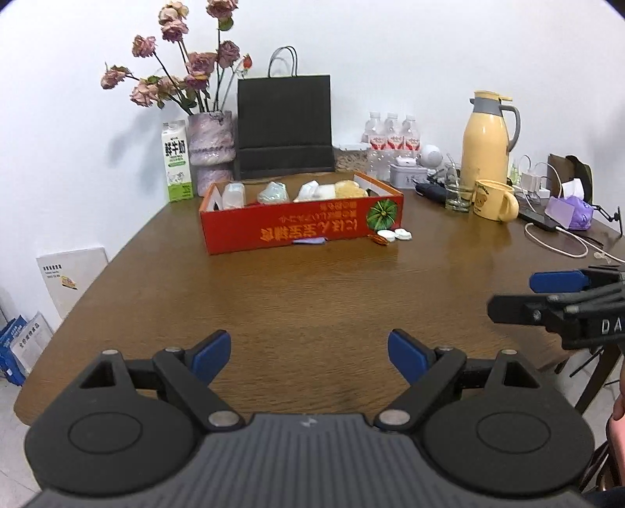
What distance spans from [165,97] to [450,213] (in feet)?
2.49

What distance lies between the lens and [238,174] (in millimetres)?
796

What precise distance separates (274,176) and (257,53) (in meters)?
0.40

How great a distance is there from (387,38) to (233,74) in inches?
19.65

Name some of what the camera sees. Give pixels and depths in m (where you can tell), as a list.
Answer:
- yellow mug [494,199]: 0.551 m
- yellow thermos [486,145]: 0.604 m
- milk carton [177,166]: 0.734 m
- glass [457,195]
- black paper bag [285,129]: 0.723 m
- flat purple scrap [311,241]: 0.460 m

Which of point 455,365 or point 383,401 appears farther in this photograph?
point 383,401

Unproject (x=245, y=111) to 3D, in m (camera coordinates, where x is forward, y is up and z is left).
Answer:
(0.688, 0.396, 0.173)

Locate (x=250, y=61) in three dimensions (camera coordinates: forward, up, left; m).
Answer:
(0.551, 0.463, 0.139)

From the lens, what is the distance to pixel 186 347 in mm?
261

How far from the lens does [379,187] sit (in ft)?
1.80

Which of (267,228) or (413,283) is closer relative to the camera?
(413,283)

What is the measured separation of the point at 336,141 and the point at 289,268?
1.992 feet

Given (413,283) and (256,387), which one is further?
(413,283)

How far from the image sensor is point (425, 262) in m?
0.41

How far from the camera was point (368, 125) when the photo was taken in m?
0.83

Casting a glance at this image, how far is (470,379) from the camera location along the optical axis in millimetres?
84

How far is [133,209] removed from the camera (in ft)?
2.81

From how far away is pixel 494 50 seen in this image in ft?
2.37
